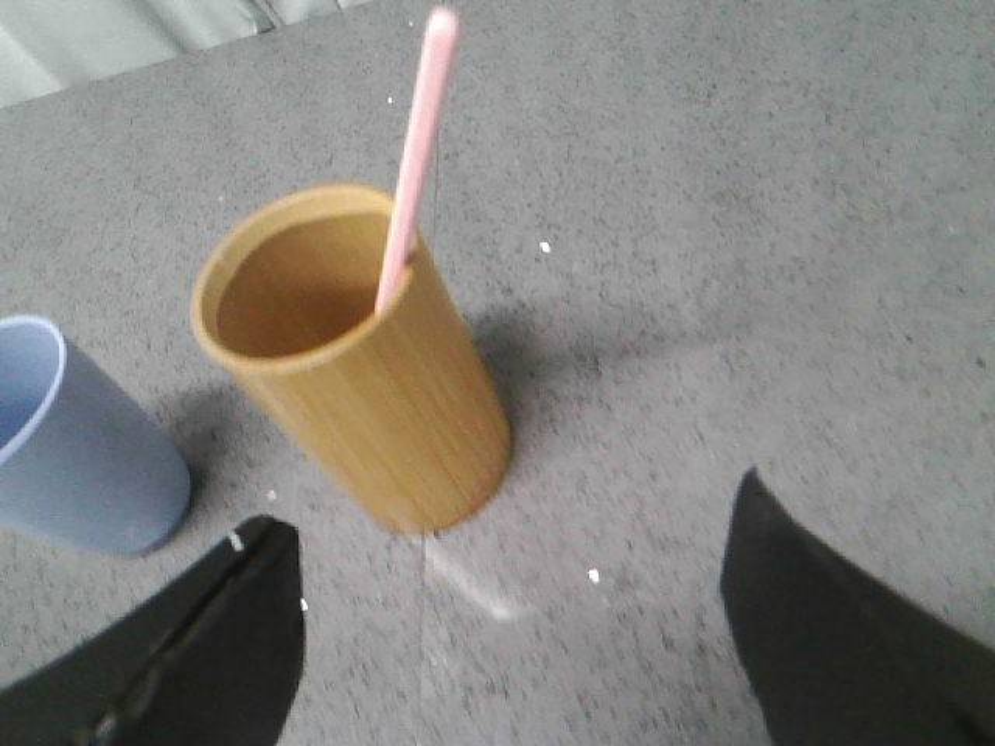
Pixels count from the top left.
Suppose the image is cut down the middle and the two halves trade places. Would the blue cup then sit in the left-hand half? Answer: No
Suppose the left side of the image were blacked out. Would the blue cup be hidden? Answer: Yes
